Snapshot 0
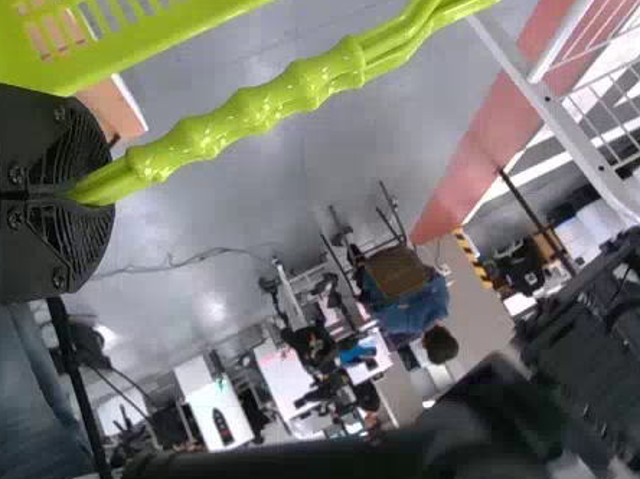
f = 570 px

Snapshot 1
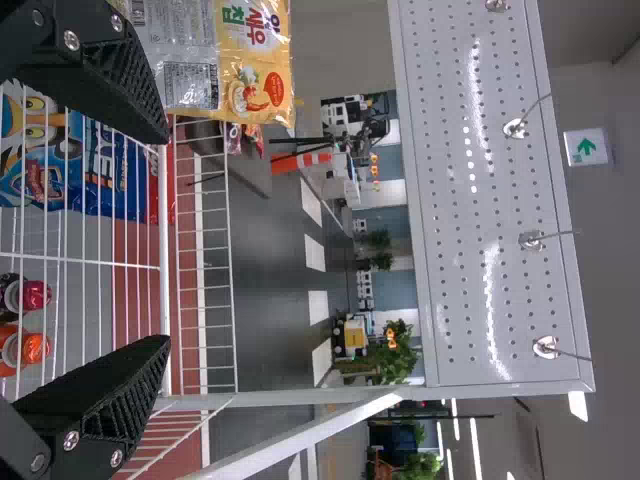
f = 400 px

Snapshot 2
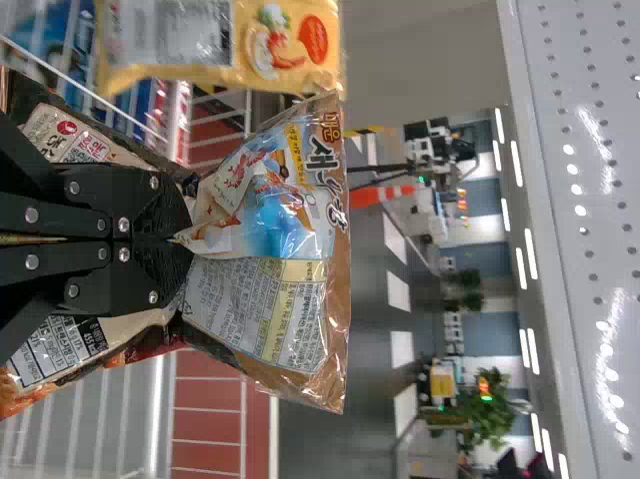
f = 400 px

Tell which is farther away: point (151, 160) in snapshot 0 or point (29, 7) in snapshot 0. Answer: Point (29, 7) in snapshot 0.
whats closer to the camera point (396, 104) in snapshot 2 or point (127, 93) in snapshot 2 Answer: Point (127, 93) in snapshot 2.
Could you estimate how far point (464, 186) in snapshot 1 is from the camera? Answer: Around 50.2 cm.
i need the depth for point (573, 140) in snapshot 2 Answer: Around 29.2 cm.
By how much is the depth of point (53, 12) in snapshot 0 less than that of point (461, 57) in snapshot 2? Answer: 153.1 cm.
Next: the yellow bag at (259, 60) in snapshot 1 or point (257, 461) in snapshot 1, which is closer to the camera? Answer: Point (257, 461) in snapshot 1.
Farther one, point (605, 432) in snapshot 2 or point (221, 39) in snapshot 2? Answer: Point (221, 39) in snapshot 2.
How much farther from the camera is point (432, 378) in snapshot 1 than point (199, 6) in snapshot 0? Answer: 13.4 cm.
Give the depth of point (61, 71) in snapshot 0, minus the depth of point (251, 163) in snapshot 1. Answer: -115.9 cm.
